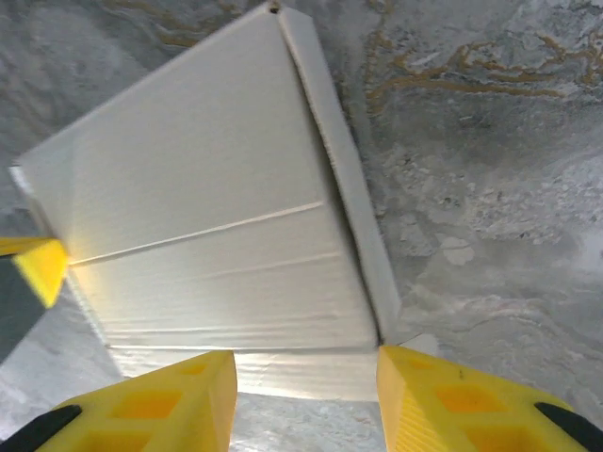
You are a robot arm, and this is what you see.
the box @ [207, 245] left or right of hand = Left
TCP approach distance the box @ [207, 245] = 80 mm
